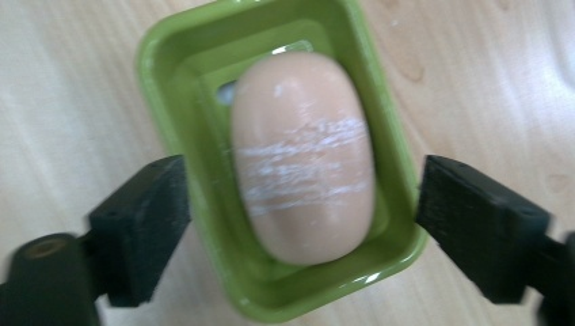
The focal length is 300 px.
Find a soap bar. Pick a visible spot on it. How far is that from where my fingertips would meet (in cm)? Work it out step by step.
Where the fingertips would meet: pixel (310, 180), depth ≈ 11.2 cm
Soap bar: pixel (303, 146), depth ≈ 11.9 cm
Ahead = object depth - fingertip depth = 11.9 - 11.2 = 0.7 cm
Right of the fingertips ≈ -0.2 cm
Down from the fingertips ≈ -1.3 cm
Distance = √(ahead² + right² + down²) = √(0.7² + (-0.2)² + (-1.3)²) = 1.5 cm
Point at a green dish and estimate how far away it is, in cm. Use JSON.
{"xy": [202, 45], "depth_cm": 12.9}
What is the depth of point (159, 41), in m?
0.11
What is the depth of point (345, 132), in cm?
12.1
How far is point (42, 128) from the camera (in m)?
0.14
